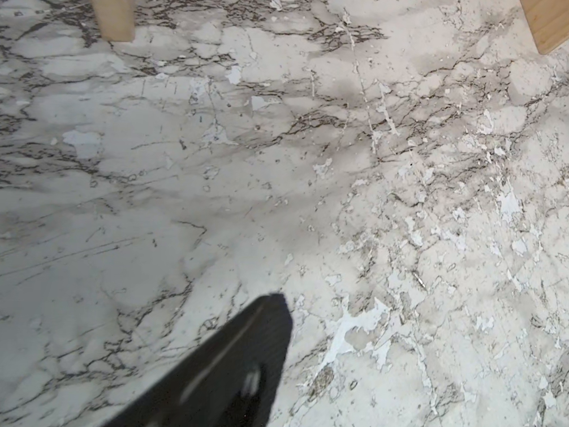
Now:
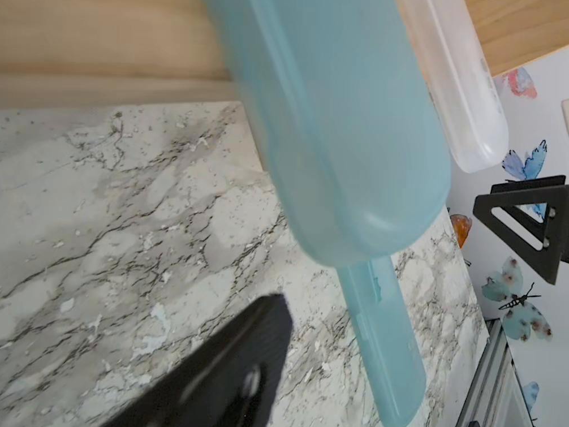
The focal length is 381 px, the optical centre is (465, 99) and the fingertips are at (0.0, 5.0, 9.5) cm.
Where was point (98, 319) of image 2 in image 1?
[460, 104]
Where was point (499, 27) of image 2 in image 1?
out of view
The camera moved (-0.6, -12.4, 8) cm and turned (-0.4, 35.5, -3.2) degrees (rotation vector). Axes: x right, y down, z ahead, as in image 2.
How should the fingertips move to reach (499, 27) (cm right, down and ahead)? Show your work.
Same point in image 1: out of view, so can't triangulate
Estimated depth ≈ 28.0 cm
Right of the camera ≈ 2.5 cm
Down from the camera ≈ -4.9 cm
From the fingertips = (right, down, depth) - fingertips = (2.5, -4.9, 28.0) - (0.0, 5.0, 9.5) = (2.5, -9.9, 18.5) cm
Between the fingers? no
